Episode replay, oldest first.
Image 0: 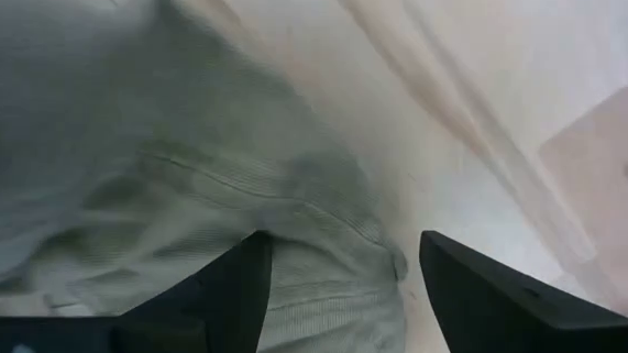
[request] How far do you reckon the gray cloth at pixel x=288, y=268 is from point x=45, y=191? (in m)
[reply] 0.078 m.
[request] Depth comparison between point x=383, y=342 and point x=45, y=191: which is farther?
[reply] Point x=383, y=342.
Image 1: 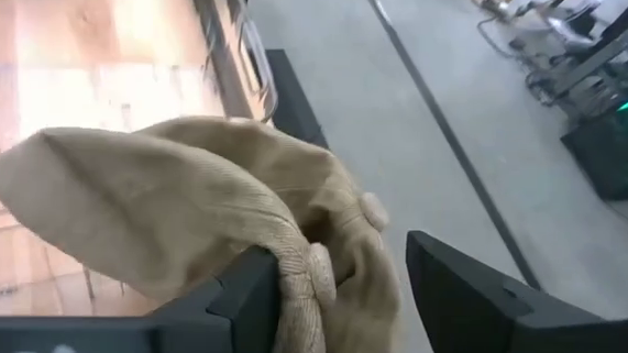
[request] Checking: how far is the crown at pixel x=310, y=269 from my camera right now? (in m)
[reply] 0.089 m.
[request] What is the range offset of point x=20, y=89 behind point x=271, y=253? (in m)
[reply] 0.233 m.
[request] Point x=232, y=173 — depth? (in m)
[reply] 0.102 m.
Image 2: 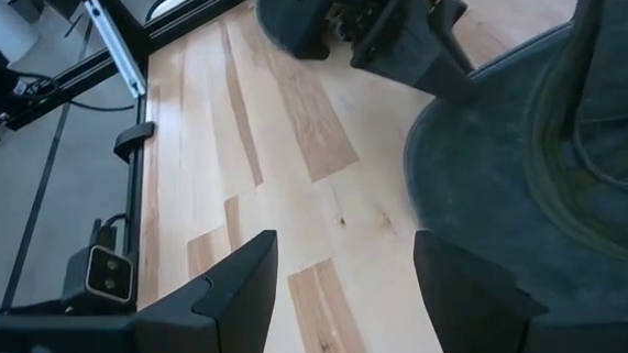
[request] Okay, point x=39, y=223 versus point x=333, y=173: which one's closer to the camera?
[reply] Point x=333, y=173.
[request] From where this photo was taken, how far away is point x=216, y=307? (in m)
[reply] 0.061 m.
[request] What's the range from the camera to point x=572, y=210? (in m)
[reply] 0.218 m.
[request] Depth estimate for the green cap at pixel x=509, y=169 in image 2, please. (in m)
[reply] 0.229 m.
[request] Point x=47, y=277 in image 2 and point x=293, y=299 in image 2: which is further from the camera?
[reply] Point x=47, y=277 in image 2.
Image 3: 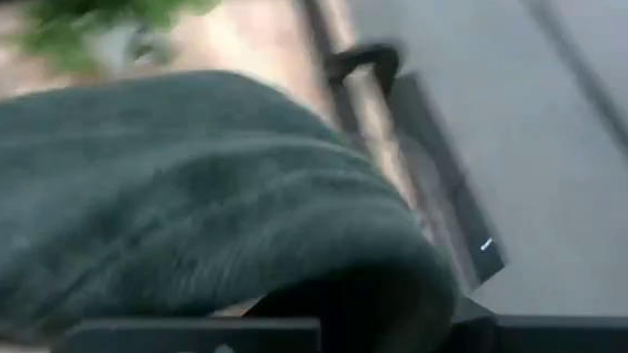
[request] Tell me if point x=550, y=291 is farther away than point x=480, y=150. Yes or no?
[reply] No.
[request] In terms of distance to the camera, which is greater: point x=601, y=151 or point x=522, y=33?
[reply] Point x=522, y=33.
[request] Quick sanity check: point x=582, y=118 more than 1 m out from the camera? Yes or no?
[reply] Yes.
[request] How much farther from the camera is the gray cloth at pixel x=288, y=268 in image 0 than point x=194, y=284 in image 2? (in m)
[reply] 0.051 m.
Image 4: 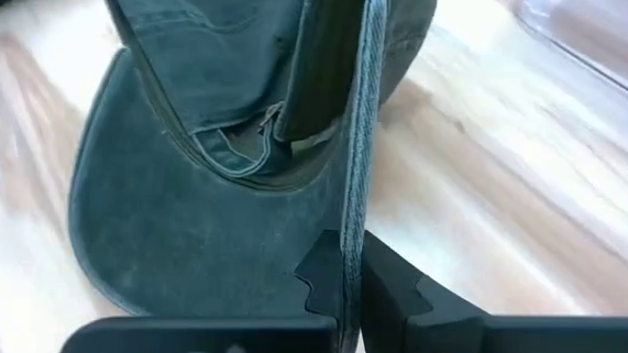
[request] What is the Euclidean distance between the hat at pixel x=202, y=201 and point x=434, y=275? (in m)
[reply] 0.126 m.
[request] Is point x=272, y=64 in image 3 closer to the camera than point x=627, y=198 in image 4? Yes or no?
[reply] No.
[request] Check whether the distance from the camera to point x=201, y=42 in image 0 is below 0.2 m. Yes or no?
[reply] Yes.
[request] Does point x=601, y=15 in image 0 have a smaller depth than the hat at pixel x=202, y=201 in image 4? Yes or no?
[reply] Yes.
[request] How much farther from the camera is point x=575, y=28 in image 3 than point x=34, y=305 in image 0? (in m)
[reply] 1.491 m.
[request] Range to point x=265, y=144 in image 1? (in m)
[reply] 0.124 m.
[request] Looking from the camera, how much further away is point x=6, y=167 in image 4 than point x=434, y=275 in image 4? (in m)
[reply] 0.048 m.
